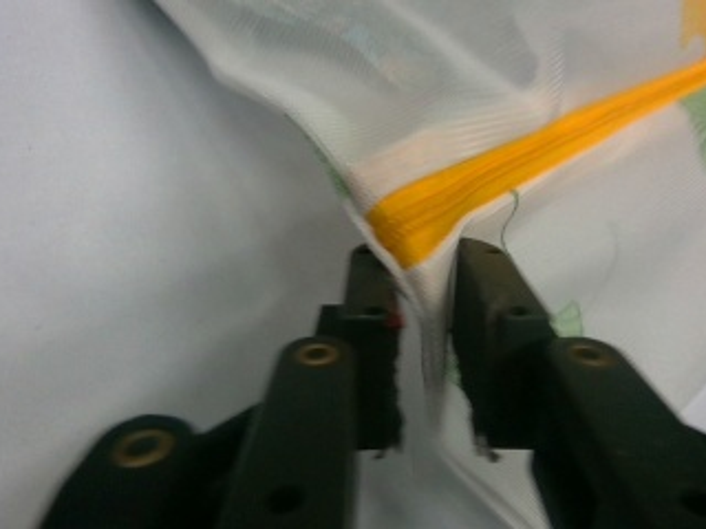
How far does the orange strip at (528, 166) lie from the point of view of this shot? 0.170 m
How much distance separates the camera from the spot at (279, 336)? 0.131 m
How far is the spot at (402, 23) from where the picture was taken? 0.175 m
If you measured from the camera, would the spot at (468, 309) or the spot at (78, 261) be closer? the spot at (468, 309)
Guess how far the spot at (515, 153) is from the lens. 0.168 m
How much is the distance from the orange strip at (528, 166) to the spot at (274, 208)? 0.092 m
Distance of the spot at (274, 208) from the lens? 0.146 m
